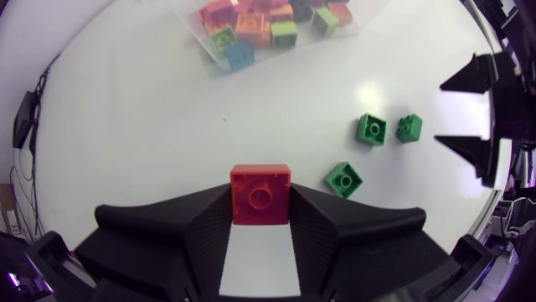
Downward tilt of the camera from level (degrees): 86
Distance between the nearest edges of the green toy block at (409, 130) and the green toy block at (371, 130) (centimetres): 2.9
